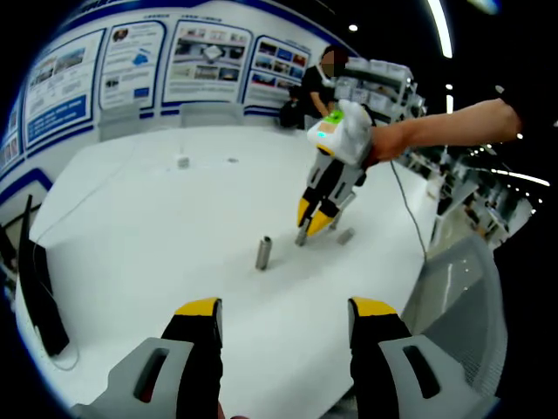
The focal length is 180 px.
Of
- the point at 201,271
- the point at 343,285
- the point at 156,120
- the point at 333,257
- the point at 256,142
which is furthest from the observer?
the point at 156,120

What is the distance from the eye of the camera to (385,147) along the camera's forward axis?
22.9 centimetres

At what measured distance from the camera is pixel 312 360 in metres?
0.16

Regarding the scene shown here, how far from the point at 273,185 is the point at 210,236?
0.24 metres

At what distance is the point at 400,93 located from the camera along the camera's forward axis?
154.0 centimetres

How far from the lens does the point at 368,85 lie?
2.86m

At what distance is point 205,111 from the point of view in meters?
0.92

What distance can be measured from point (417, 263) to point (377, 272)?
0.14m

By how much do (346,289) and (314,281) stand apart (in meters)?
0.05

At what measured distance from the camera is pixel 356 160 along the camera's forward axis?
214mm

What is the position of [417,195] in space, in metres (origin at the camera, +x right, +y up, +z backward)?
(0.711, 0.094, -0.783)

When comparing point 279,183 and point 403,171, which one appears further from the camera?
point 403,171

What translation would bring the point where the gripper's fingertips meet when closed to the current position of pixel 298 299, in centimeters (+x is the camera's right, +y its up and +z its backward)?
(1.9, -5.7, -11.5)

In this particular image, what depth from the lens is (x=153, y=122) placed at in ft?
4.88

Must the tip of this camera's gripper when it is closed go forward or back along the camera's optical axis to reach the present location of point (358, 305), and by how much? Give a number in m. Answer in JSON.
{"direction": "back", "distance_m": 0.025}

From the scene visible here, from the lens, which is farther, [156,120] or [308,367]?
[156,120]

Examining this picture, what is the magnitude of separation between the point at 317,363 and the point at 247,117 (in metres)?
2.57

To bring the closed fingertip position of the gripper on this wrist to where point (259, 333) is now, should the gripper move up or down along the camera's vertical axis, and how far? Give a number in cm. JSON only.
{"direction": "down", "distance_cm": 8.0}

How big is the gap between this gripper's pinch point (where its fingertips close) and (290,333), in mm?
112

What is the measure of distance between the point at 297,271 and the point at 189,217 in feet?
0.70

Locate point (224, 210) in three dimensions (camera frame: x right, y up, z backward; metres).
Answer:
(-0.113, 0.006, -0.353)

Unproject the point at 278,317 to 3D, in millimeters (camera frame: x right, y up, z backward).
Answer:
(-4, -128, -205)

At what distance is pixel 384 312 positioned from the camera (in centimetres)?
7.9

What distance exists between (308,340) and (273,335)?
4.3 cm

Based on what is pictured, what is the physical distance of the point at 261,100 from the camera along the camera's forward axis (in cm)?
216.2

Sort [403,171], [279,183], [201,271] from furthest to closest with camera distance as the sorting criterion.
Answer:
[403,171] → [279,183] → [201,271]

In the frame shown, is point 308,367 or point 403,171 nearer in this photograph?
point 308,367
